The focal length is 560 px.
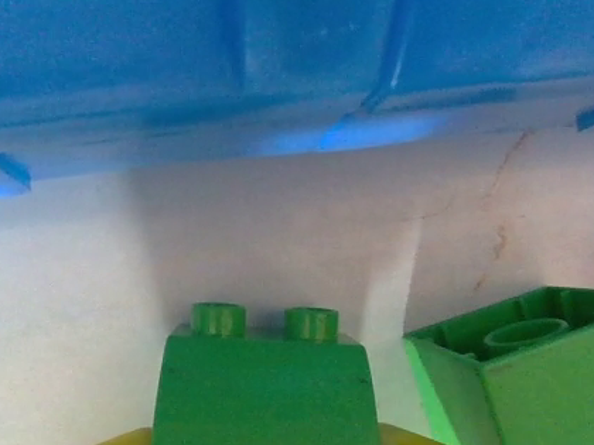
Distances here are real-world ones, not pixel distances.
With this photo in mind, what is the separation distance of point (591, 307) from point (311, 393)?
0.170 feet

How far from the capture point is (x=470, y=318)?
107 millimetres

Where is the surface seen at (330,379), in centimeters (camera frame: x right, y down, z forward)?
(0.5, 2.4, 8.5)

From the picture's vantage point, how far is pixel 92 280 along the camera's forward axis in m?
0.098

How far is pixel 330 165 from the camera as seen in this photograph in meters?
0.107

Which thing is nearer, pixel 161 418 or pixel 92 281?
pixel 161 418

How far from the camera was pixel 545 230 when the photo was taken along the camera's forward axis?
4.42 inches

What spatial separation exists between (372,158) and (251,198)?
24 millimetres

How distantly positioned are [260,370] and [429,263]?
41 millimetres

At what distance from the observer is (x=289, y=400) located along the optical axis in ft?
0.267

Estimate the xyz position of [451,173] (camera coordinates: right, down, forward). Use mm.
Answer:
(30, -9, 110)

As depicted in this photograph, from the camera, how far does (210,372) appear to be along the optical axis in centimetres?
8.3

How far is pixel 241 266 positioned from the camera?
0.103 m

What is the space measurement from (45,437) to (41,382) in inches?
0.40

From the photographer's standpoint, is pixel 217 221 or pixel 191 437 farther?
pixel 217 221

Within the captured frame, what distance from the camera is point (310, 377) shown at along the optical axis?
0.085 metres

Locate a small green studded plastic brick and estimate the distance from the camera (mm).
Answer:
[262,394], 82 mm
